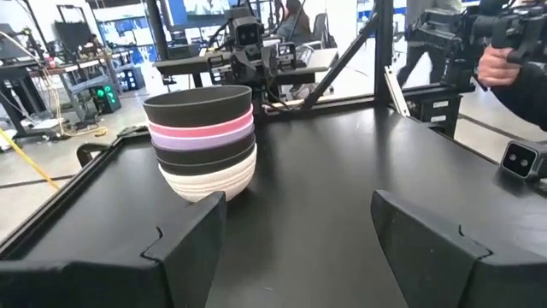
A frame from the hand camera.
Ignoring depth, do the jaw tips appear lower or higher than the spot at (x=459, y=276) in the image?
Higher.

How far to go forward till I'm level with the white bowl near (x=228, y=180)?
24.2 cm.

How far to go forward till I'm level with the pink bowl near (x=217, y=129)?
23.9 cm.

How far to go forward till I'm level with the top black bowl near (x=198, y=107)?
23.3 cm.

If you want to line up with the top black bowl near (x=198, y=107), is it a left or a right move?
Left.

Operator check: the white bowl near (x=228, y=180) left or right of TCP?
Left.

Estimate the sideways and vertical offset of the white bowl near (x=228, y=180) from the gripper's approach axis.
Left: 7.4 cm, then down: 10.2 cm.

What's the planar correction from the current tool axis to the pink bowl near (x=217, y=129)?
Left: 8.3 cm, then down: 3.1 cm.

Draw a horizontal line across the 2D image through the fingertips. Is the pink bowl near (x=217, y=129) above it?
Yes.

